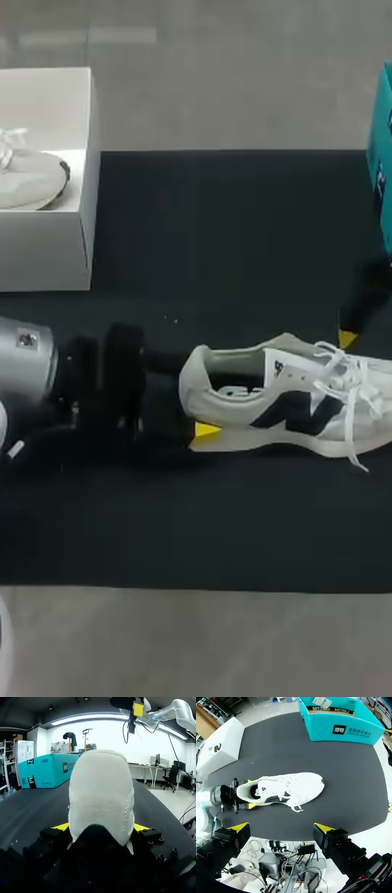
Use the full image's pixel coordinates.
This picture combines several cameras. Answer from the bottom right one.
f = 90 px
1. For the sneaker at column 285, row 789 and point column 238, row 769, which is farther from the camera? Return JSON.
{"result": "point column 238, row 769"}
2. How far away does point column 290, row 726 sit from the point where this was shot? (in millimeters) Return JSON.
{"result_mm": 374}
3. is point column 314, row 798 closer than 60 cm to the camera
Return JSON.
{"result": true}
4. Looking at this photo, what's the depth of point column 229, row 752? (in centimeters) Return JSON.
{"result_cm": 32.7}
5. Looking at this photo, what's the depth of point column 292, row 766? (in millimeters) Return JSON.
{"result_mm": 346}
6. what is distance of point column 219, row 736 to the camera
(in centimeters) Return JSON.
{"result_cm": 37.3}
